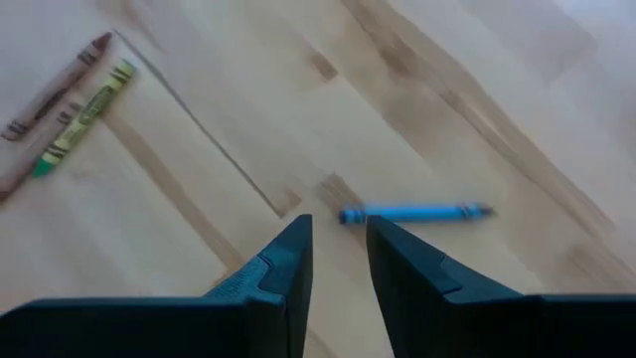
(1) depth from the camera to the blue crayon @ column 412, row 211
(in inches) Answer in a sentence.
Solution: The blue crayon @ column 412, row 211 appears at a camera distance of 7.6 inches.
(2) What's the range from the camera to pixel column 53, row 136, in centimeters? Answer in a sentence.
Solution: The camera is separated from pixel column 53, row 136 by 20.5 centimeters.
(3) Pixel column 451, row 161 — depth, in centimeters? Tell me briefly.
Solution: Pixel column 451, row 161 sits 19.6 centimeters from the camera.
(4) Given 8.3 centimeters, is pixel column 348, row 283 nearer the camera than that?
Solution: No.
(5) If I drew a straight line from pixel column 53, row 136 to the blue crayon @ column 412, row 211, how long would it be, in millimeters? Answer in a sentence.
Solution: Pixel column 53, row 136 and the blue crayon @ column 412, row 211 are 231 millimeters apart.
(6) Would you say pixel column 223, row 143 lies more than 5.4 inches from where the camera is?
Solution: Yes.
